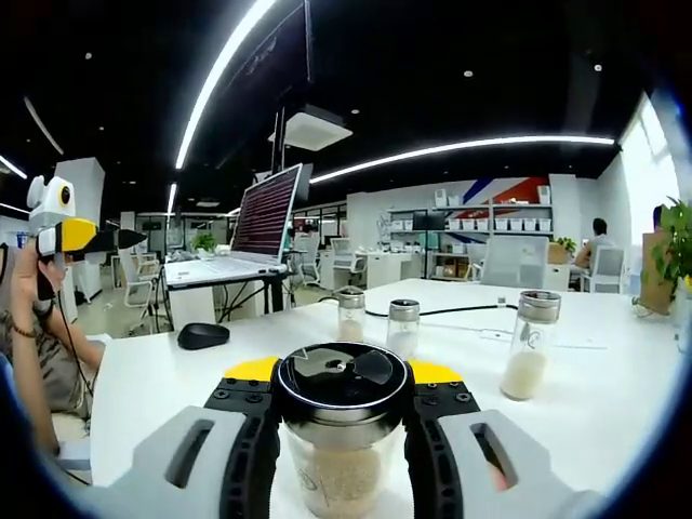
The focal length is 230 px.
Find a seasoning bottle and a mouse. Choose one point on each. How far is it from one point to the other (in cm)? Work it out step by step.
Seasoning bottle: pixel (404, 310), depth: about 30.1 cm
Mouse: pixel (198, 335), depth: about 31.5 cm
Difference across the image: about 33.7 cm
Depth difference = 31.5 - 30.1 = 1.4 cm
Distance = sqrt(difference across the image^2 + depth difference^2) = sqrt(33.7^2 + 1.4^2) = 33.7 cm
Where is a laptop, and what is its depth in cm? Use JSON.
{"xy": [261, 233], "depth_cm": 56.2}
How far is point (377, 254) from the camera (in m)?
3.50
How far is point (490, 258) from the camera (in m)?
1.29
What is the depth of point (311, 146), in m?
3.31
